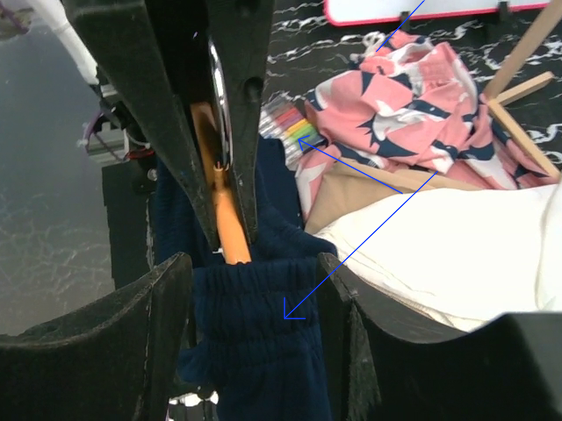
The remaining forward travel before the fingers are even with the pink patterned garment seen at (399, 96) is 366 mm.
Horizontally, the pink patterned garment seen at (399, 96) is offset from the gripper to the right.
